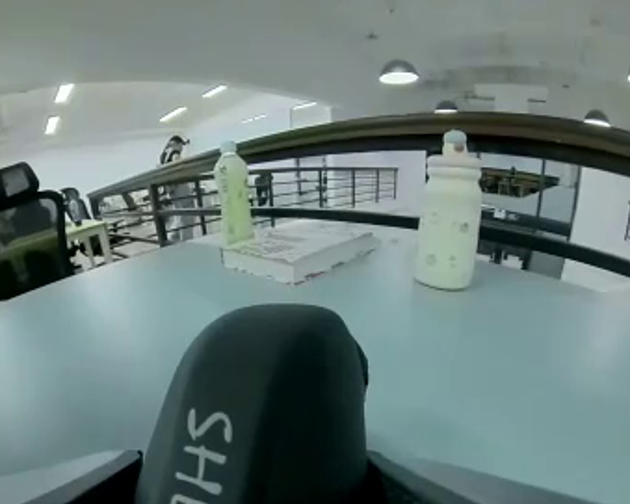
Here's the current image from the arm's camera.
camera-nearest of pixel <417, 287> and pixel <300, 54> ... pixel <417, 287>
extra camera distance pixel <28, 106> compared to pixel <298, 270> (m) ... 3.443
distance from camera to pixel <60, 389> (m) ... 0.164
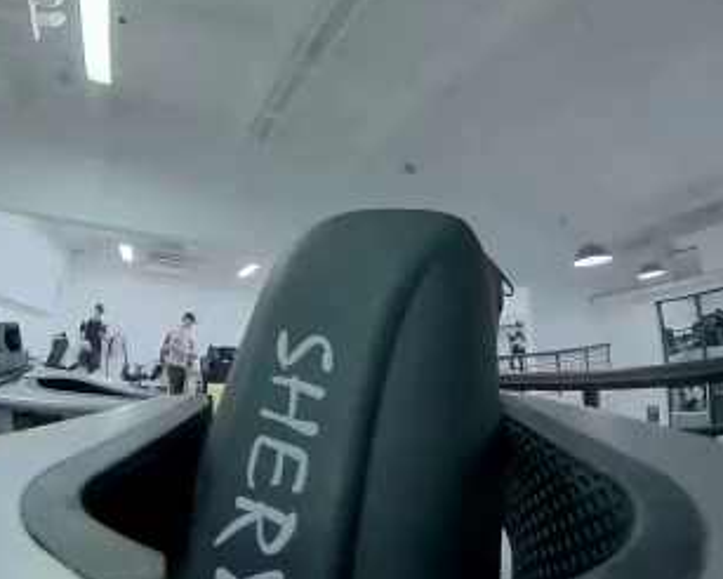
camera-nearest of pixel <566, 50> and pixel <571, 363> ... pixel <566, 50>
distance from camera to pixel <300, 15> (m) ... 2.090
